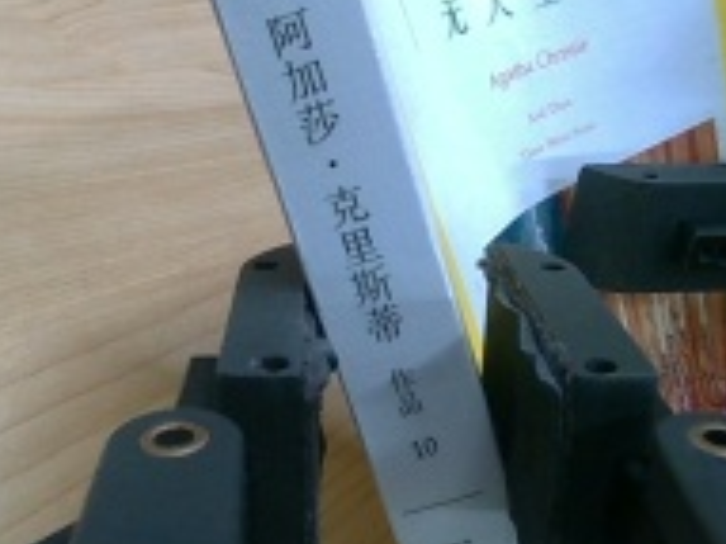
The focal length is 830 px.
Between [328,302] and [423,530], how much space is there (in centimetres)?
3.1

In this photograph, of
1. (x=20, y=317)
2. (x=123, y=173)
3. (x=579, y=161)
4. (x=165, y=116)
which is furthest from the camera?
(x=165, y=116)

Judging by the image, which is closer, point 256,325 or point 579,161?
point 256,325

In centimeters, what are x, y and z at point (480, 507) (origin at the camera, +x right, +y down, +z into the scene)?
(1.4, 2.8, 9.8)

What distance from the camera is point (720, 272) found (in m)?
0.162

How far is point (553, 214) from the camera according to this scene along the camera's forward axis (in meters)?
0.161

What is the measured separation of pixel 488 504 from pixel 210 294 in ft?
0.558

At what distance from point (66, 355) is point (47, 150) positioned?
84 millimetres

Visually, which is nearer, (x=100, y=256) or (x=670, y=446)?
(x=670, y=446)

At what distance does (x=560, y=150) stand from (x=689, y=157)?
0.127 feet

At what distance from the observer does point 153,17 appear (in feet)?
1.180

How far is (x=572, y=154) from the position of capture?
6.38 inches

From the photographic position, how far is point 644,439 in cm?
7.8

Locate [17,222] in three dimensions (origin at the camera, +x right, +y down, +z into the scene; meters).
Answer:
(-0.099, -0.014, 0.235)

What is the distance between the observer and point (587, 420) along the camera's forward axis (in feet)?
0.251

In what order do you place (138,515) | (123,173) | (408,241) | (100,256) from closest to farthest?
1. (138,515)
2. (408,241)
3. (100,256)
4. (123,173)

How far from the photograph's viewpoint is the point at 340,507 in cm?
22.0

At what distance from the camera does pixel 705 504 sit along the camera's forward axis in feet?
0.216

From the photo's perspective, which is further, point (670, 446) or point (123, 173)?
point (123, 173)

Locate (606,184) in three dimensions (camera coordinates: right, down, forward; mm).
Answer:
(44, -16, 153)

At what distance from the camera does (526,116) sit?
15.4 cm

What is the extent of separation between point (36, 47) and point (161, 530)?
0.279 m

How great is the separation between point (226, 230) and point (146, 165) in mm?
36
